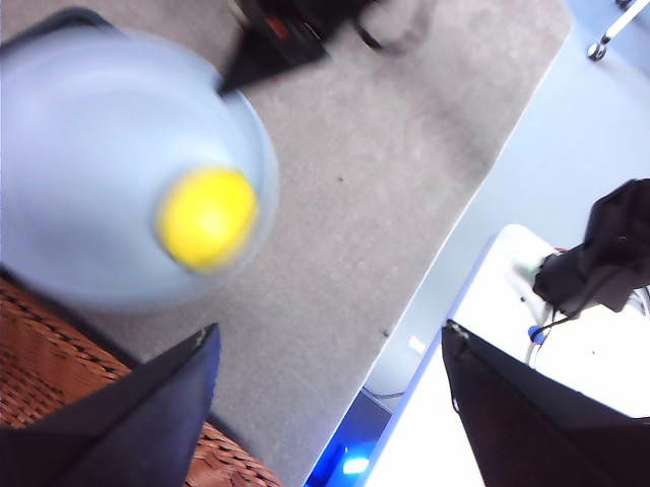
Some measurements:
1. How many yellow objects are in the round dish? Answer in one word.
One
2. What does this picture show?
A gripper's view of a pale blue round dish with a yellow object in it, next to a brown woven item, with a white surface and some dark equipment to the right.
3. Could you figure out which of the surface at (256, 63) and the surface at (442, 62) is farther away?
the surface at (442, 62)
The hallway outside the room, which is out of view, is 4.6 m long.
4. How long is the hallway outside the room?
4.6 m
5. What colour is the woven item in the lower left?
Reddish brown
